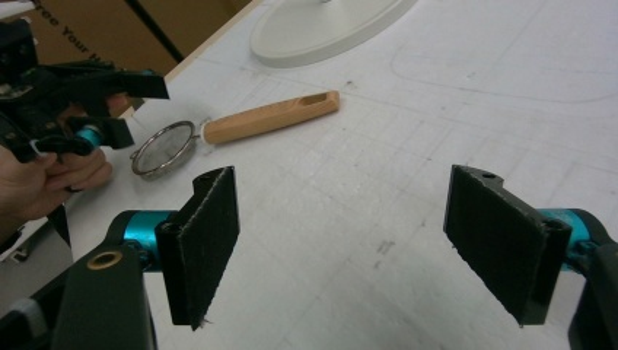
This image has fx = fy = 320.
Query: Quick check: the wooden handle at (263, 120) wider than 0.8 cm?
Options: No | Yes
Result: Yes
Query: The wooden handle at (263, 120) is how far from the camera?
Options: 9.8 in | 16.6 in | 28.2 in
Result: 9.8 in
